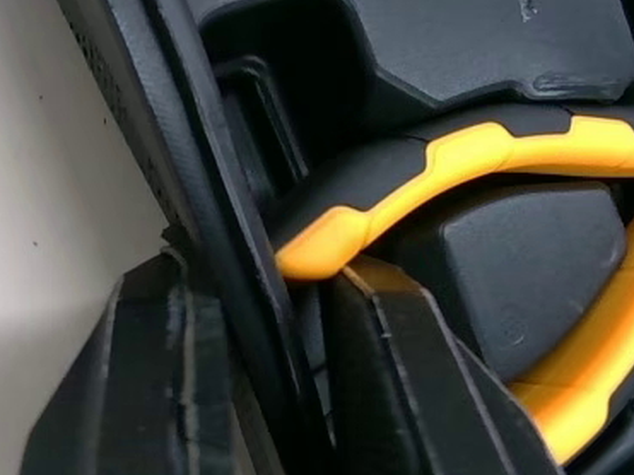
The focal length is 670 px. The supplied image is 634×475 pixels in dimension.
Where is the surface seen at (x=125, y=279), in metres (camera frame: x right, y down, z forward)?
(-0.022, 0.005, 0.076)

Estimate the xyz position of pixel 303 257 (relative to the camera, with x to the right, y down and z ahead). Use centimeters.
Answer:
(-0.2, 0.2, 8.0)

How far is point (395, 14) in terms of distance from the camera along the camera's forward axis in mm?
93

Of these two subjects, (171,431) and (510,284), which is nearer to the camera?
(171,431)

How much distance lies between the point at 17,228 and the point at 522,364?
0.076 metres

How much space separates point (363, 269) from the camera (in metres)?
0.082

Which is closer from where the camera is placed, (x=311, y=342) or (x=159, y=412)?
(x=159, y=412)

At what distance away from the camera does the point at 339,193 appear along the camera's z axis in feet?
0.278

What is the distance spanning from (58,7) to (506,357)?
8.2cm

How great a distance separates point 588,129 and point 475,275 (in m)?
0.029

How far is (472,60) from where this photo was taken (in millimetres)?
101

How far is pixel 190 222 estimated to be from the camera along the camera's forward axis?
77 millimetres

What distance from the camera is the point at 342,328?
7.7 cm

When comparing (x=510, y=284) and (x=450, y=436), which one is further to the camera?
(x=510, y=284)

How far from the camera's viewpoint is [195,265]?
77mm

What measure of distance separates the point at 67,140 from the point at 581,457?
0.097m

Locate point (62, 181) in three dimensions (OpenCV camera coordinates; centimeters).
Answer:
(-3.7, -0.8, 9.4)

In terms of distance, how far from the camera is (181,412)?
0.202ft

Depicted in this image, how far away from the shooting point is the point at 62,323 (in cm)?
9.3

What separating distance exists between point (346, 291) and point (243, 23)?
36mm
